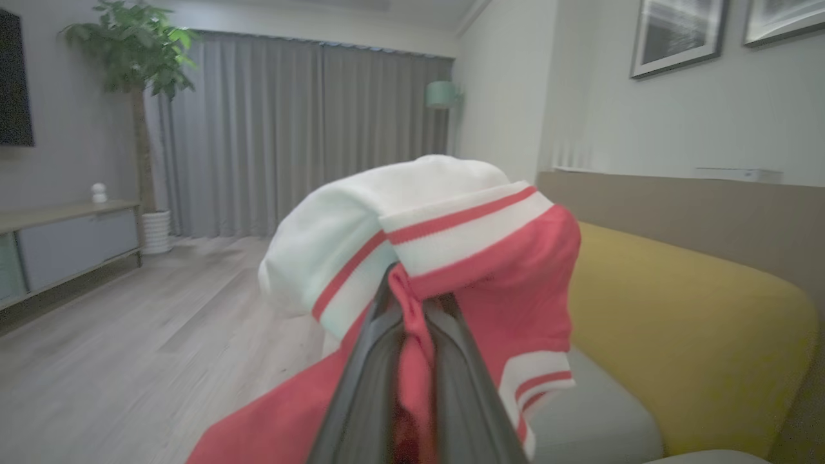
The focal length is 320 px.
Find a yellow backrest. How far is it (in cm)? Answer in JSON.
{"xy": [694, 326], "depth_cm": 67.4}
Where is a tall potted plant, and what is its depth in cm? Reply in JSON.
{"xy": [136, 44], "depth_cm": 209.3}
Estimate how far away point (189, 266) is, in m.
2.404
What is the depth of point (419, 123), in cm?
349.9
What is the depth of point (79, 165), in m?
2.065
